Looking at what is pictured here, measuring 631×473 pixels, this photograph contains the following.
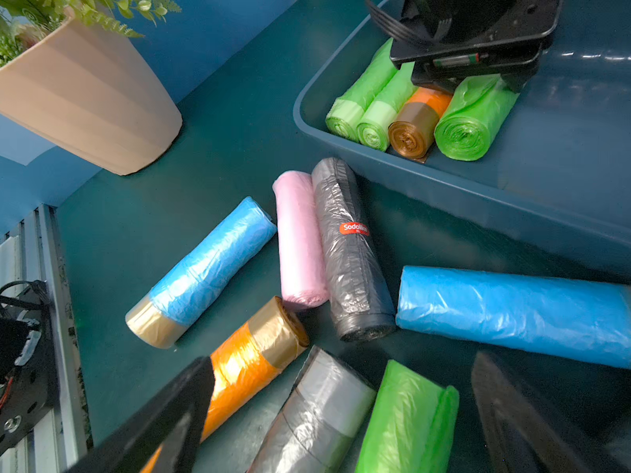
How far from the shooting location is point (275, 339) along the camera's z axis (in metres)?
0.202

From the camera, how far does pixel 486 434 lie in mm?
90

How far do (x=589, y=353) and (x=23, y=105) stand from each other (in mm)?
588

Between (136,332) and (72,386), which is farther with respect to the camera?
(72,386)

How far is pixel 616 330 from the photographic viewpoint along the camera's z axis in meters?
0.132

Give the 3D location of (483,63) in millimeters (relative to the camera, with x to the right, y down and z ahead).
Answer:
(113, -108, 168)

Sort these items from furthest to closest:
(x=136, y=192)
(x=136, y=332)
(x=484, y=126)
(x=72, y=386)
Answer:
(x=136, y=192)
(x=72, y=386)
(x=136, y=332)
(x=484, y=126)

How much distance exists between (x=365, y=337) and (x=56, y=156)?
64.2 centimetres

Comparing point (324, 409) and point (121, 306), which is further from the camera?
point (121, 306)

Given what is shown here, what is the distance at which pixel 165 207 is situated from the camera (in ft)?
1.331

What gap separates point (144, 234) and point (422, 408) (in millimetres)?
400

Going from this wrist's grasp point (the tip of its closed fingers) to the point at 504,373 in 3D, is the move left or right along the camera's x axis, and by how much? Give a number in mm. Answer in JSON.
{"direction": "right", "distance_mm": 47}

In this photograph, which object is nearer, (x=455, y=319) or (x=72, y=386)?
(x=455, y=319)

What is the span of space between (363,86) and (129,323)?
0.327 metres

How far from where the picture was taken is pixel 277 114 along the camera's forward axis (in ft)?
1.375

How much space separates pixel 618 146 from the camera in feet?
0.679

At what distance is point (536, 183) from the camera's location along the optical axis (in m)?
0.219

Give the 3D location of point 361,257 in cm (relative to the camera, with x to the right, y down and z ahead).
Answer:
(3.7, 1.4, 20.4)

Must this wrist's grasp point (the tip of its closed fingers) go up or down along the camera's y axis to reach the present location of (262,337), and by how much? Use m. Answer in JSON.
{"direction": "down", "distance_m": 0.023}

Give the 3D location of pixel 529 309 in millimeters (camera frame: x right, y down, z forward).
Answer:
(126, 40, 150)

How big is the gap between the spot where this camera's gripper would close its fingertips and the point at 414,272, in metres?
0.109

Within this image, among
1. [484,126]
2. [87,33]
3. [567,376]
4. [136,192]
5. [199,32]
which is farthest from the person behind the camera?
[199,32]

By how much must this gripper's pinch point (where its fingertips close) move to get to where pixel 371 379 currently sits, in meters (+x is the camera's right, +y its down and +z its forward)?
(0.032, 0.053, 0.106)

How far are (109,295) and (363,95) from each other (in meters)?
0.390

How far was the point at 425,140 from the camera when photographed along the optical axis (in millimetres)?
241

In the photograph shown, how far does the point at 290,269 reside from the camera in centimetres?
23.2

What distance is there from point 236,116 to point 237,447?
434 millimetres
